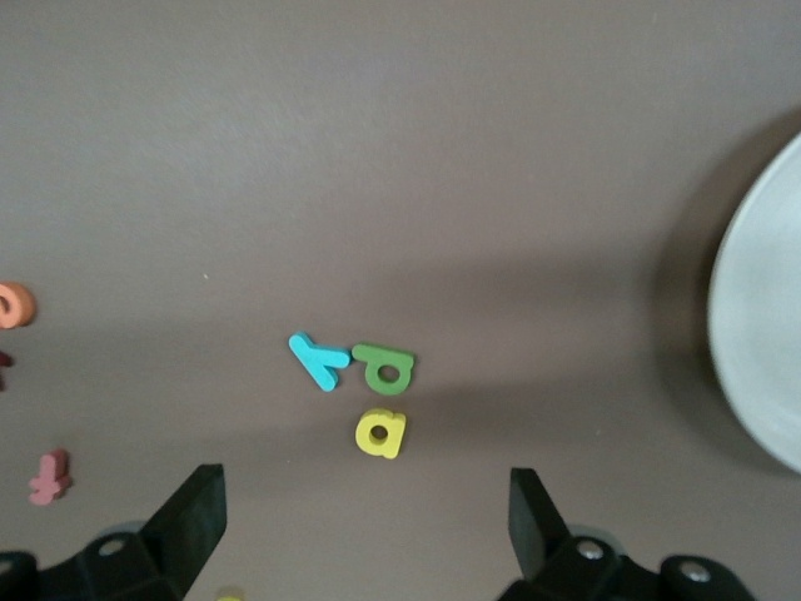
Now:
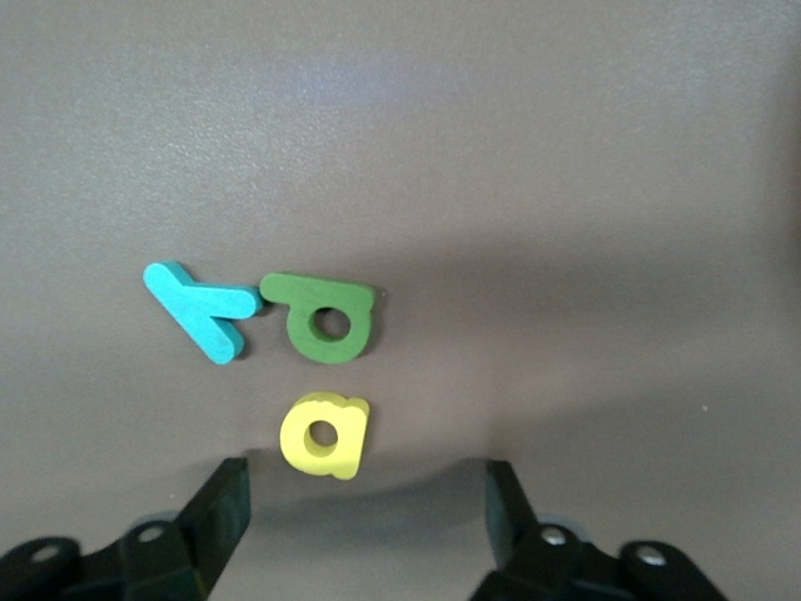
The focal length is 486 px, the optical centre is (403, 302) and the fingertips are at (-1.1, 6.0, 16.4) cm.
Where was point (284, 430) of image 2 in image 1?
[358, 429]
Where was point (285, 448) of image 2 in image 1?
[358, 440]
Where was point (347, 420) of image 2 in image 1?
[393, 426]
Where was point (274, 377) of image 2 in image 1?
[354, 398]
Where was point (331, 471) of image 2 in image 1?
[382, 453]
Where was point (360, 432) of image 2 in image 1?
[400, 433]
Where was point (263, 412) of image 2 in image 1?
[346, 418]
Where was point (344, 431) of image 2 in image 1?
[391, 432]
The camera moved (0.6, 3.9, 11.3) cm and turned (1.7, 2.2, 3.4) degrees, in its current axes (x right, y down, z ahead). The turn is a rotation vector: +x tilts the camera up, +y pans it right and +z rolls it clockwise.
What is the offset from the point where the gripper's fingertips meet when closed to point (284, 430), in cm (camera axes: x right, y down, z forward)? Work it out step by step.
Match in image 1: (358, 429)
Lens distortion: small
Without the rotation = (358, 429) rotated by (-1.7, -2.2, -3.4) degrees = (347, 448)
Disparity in x = 347 - 284 = 63 px
Pixels from centre = 347 - 403 = -56 px
Depth = (focal length * move right - pixels from centre * move ahead) / disparity = (486 * 0.6 - (-56) * 11.3) / 63 = (291.6 - (-632.8)) / 63 = 924.4 / 63 = 14.7 cm
Right of the camera = (x - centre x) * depth / focal length = (284 - 403) * 14.7 / 486 = -3.6 cm
Down from the camera = (y - centre y) * depth / focal length = (430 - 302) * 14.7 / 486 = 3.9 cm
From the fingertips = (right, down, depth) - fingertips = (-3.6, 3.9, 14.7) - (-1.1, 6.0, 16.4) = (-2.5, -2.1, -1.7) cm
Between the fingers? no
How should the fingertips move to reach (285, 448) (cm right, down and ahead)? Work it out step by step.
Match in image 1: (358, 440)
Lens distortion: small
Without the rotation = (358, 440) rotated by (-1.7, -2.2, -3.4) degrees = (347, 459)
Disparity in x = 347 - 285 = 62 px
Pixels from centre = 347 - 403 = -56 px
Depth = (focal length * move right - pixels from centre * move ahead) / disparity = (486 * 0.6 - (-56) * 11.3) / 62 = (291.6 - (-632.8)) / 62 = 924.4 / 62 = 14.9 cm
Right of the camera = (x - centre x) * depth / focal length = (285 - 403) * 14.9 / 486 = -3.6 cm
Down from the camera = (y - centre y) * depth / focal length = (448 - 302) * 14.9 / 486 = 4.5 cm
From the fingertips = (right, down, depth) - fingertips = (-3.6, 4.5, 14.9) - (-1.1, 6.0, 16.4) = (-2.5, -1.5, -1.5) cm
Between the fingers? maybe
